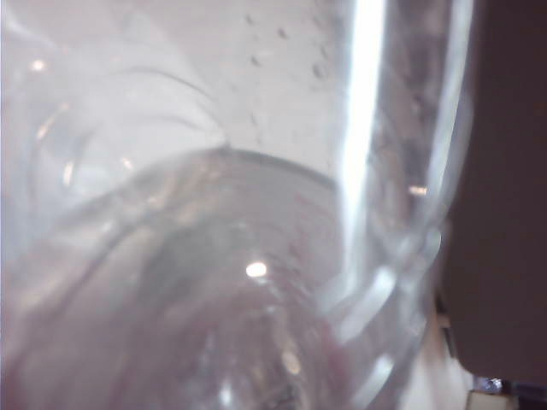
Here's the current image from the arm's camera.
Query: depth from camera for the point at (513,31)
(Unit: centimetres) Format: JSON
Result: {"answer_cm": 43.5}
